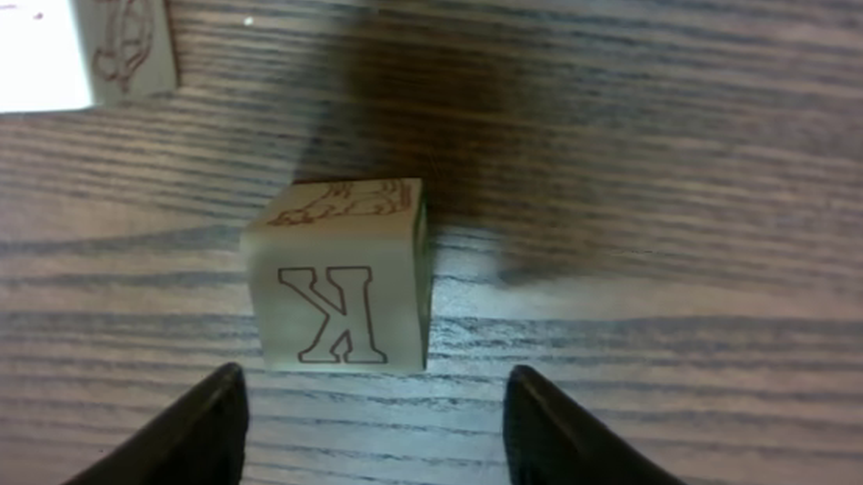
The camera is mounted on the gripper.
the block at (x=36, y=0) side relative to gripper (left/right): left
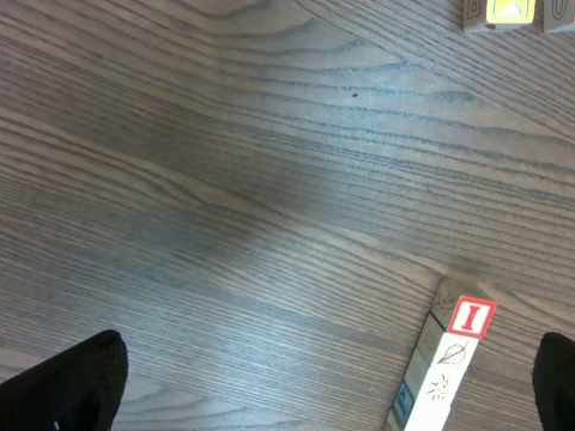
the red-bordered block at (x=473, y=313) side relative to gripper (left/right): right
